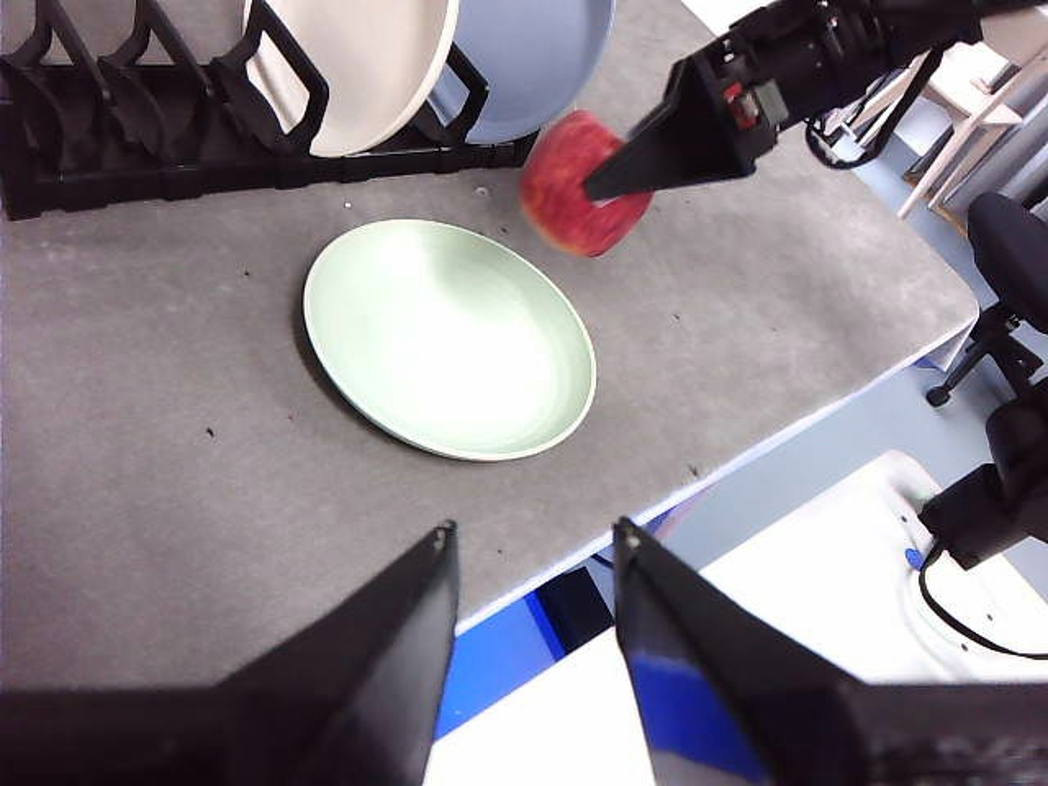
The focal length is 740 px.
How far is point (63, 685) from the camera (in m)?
0.30
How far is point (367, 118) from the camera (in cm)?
51.9
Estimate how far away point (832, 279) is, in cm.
79.1
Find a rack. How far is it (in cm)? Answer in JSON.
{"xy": [110, 130], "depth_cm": 47.6}
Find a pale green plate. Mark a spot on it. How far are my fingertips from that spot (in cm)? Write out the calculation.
Where the fingertips would meet: pixel (535, 544), depth ~ 13.3 cm
Pale green plate: pixel (434, 326), depth ~ 50.3 cm
Forward = object depth - fingertip depth = 50.3 - 13.3 = 37.0 cm
Right of the fingertips ~ -6.9 cm
Down from the fingertips ~ -7.3 cm
Total distance = sqrt(forward**2 + right**2 + down**2) = sqrt(37.0**2 + (-6.9)**2 + (-7.3)**2) = 38.3 cm
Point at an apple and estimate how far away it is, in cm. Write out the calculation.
Pixel: (583, 228)
Edges: (535, 146), (629, 230)
Size in pixels = sqrt((629 - 535)**2 + (230 - 146)**2) = 126 px
Actual size ~ 7.4 cm
Distance from the camera = focal length * actual size / size in pixels = 740 * 7.4 / 126 = 43.5 cm
